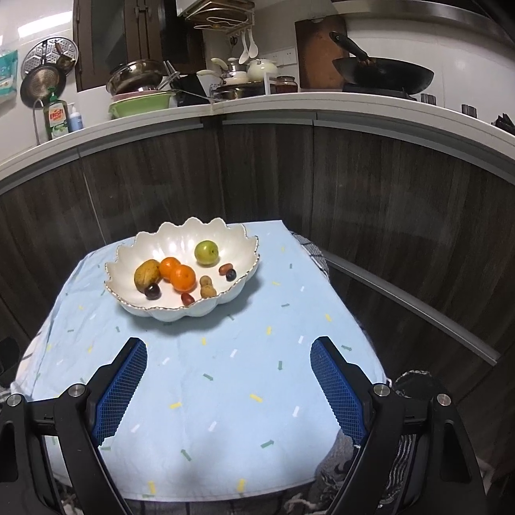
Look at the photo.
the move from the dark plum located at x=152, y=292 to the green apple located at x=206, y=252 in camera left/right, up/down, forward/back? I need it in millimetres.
90 to the right, then 75 up, then 56 forward
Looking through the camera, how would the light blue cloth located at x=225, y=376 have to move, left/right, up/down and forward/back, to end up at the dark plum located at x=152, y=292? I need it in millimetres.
129 to the left, then 100 up, then 118 forward
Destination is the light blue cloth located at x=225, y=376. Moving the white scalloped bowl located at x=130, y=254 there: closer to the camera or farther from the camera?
closer
